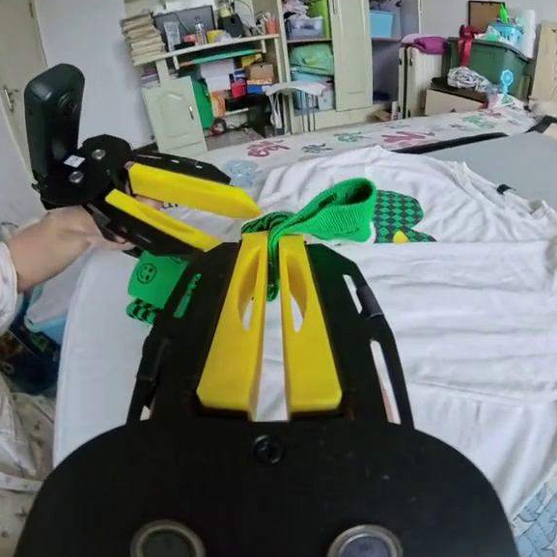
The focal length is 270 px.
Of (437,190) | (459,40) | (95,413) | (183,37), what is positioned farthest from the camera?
(183,37)

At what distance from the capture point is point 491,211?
0.676m

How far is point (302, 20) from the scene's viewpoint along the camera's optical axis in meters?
2.925

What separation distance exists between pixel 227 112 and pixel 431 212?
444.1cm

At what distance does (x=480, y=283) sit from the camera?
511 millimetres

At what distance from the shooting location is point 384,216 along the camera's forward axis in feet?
2.374

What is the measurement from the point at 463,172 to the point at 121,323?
1.202 m

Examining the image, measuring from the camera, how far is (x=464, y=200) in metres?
0.736

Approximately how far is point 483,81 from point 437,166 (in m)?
2.643

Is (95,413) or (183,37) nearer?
(95,413)

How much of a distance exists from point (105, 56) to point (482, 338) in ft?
18.591

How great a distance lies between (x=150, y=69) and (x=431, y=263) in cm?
464.0

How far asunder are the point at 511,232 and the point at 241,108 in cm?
467.6

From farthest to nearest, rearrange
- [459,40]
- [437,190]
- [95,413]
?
[459,40], [437,190], [95,413]

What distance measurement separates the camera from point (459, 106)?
7.504 ft

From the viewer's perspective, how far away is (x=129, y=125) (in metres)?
3.986

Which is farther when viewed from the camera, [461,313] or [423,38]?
[423,38]

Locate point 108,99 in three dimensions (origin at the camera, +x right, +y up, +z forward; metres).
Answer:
(-3.011, 3.053, 3.549)

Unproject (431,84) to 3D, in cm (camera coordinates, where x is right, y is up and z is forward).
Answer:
(198.8, 235.7, 256.2)

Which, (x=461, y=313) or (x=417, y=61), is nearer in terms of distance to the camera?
(x=461, y=313)

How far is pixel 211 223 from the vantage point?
0.772m

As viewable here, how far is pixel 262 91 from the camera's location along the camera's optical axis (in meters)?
3.565

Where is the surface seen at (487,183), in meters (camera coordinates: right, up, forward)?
(0.778, 0.319, 0.794)
